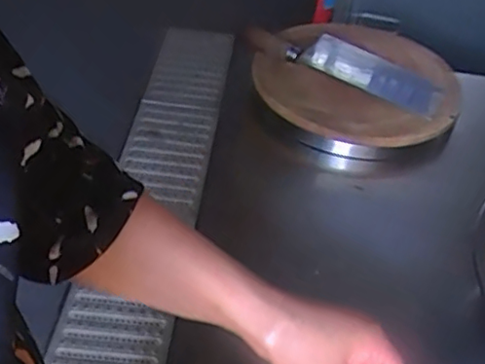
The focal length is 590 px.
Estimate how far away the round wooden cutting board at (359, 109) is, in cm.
93.3
